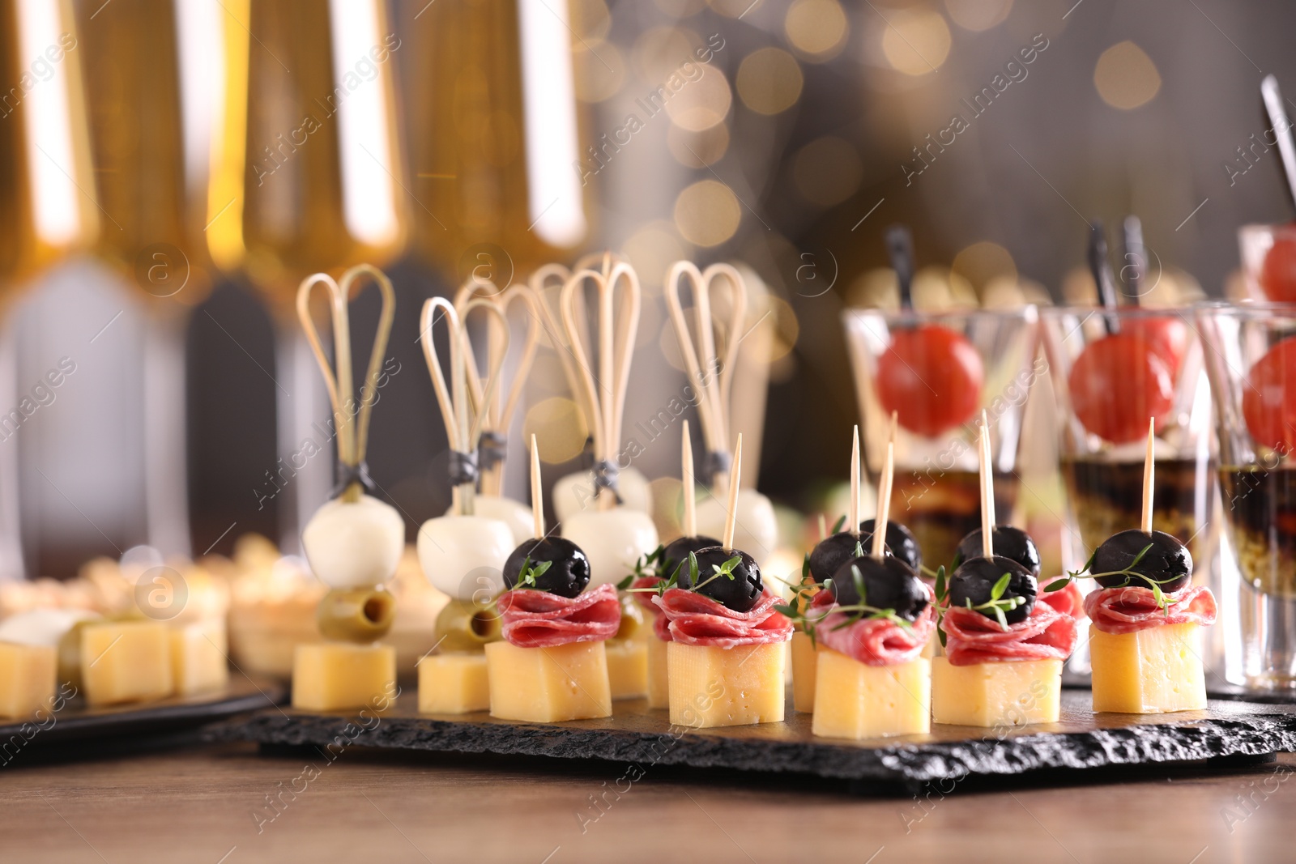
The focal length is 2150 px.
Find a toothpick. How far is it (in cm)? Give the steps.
Pixel: (986, 490)
Opposite edges: (982, 410), (988, 557)
Size in pixels = √((988 - 982)² + (557 - 410)²) = 147 px
True size ≈ 2.9 cm
Depth = focal length · true size / size in pixels = 2150 · 2.9 / 147 = 42.4 cm
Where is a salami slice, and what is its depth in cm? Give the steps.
Pixel: (718, 621)
Opposite edges: (658, 617), (790, 627)
Size in pixels = √((790 - 658)² + (627 - 617)²) = 132 px
True size ≈ 2.6 cm
Depth = focal length · true size / size in pixels = 2150 · 2.6 / 132 = 42.3 cm
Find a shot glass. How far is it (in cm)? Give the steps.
Pixel: (944, 412)
Opposite edges: (941, 313), (946, 565)
Size in pixels = √((946 - 941)² + (565 - 313)²) = 252 px
True size ≈ 6.1 cm
Depth = focal length · true size / size in pixels = 2150 · 6.1 / 252 = 52.0 cm
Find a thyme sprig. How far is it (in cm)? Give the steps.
Pixel: (1125, 572)
Opposite edges: (1050, 582), (1173, 580)
Size in pixels = √((1173 - 1050)² + (582 - 580)²) = 123 px
True size ≈ 2.5 cm
Depth = focal length · true size / size in pixels = 2150 · 2.5 / 123 = 43.7 cm
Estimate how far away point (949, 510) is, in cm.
51.6
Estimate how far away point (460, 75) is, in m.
0.700
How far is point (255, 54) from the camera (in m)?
0.630
